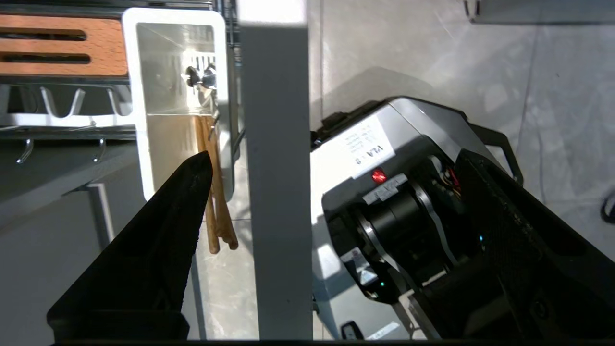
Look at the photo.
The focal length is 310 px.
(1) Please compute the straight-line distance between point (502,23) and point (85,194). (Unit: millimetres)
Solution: 1189 millimetres
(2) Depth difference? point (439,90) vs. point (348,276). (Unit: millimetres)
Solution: 241 millimetres
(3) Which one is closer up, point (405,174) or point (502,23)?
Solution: point (405,174)
